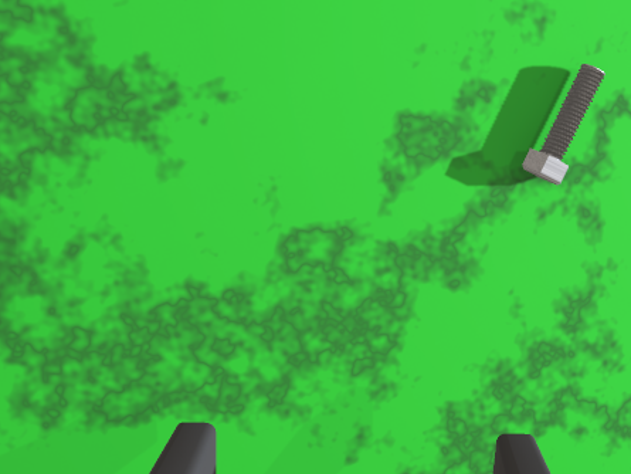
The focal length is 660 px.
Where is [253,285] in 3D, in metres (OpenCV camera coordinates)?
(-0.018, 0.014, 0.201)

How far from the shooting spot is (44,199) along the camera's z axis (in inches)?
7.42

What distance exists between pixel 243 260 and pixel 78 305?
0.047 m

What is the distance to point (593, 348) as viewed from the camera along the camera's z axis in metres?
0.219

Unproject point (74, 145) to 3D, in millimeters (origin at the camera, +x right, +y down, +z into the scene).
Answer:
(-64, -25, 186)

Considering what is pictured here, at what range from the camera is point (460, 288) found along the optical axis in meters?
0.208

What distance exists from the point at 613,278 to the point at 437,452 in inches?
3.21

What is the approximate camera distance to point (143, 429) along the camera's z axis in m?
0.207

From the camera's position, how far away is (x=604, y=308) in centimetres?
21.6

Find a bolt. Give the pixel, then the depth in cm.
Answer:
[565,127], 18.9 cm

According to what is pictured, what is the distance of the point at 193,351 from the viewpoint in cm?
20.3

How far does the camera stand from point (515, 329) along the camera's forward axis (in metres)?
0.214

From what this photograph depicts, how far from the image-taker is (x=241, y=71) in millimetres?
185
